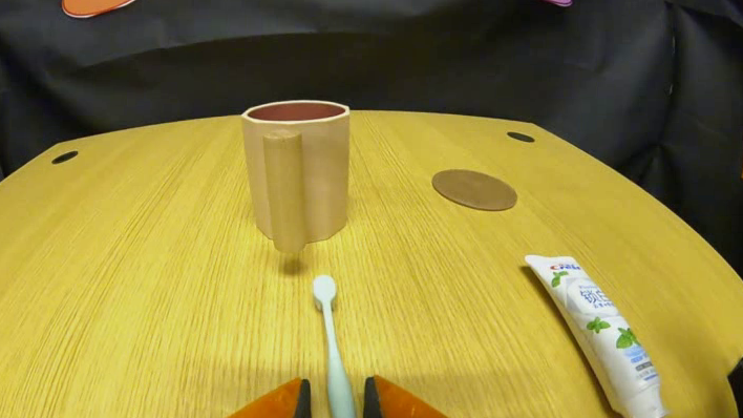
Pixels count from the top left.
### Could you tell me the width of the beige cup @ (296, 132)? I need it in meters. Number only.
0.068

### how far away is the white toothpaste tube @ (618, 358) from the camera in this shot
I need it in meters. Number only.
0.128

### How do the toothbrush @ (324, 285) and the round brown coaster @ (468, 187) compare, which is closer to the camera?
toothbrush

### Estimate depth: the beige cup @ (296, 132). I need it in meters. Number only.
0.171

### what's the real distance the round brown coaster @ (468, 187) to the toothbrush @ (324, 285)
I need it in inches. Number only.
8.5

